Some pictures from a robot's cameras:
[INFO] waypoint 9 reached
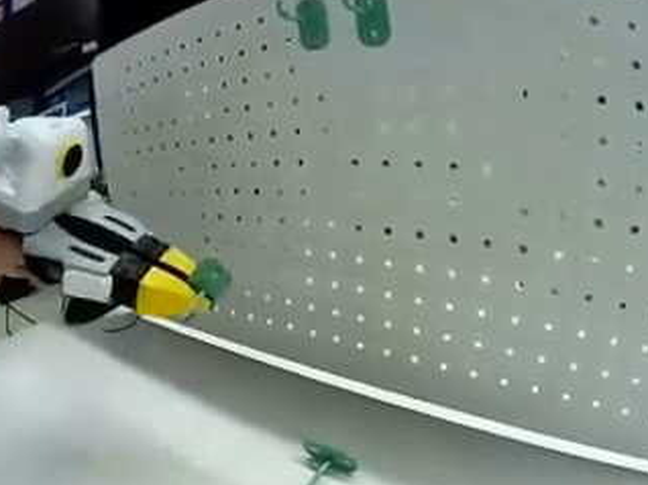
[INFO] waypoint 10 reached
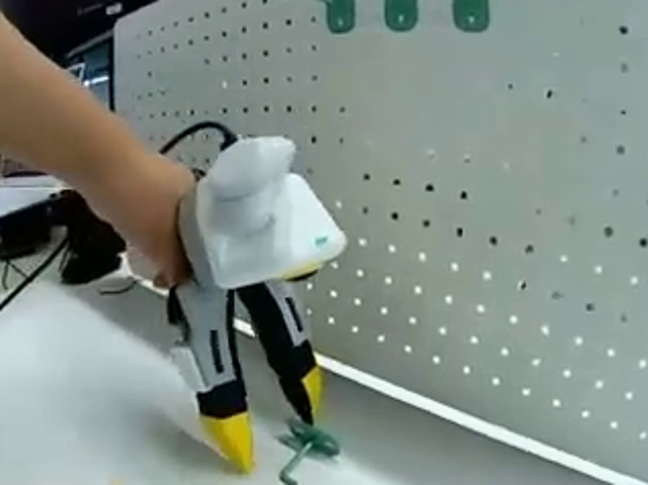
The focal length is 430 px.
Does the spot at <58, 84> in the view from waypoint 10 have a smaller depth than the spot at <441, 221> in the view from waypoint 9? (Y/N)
Y
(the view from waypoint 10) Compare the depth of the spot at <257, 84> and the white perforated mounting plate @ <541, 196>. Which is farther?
The spot at <257, 84>
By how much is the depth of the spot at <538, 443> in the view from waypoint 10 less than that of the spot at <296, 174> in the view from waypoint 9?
0.077 m
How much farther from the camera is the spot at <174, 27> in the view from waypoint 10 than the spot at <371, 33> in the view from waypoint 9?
0.121 m
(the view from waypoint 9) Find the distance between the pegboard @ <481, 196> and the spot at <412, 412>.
0.189 m
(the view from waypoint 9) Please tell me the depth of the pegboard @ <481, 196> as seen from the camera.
0.281 m
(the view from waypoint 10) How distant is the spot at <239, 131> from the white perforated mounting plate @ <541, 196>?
0.268 m
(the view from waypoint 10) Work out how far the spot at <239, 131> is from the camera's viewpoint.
0.394 m
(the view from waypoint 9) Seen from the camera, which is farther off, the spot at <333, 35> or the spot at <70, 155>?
The spot at <333, 35>
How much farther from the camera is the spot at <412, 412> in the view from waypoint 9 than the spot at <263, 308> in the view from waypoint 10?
0.056 m
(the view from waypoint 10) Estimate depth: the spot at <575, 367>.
0.259 m
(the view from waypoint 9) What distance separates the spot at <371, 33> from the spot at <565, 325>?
0.244 m
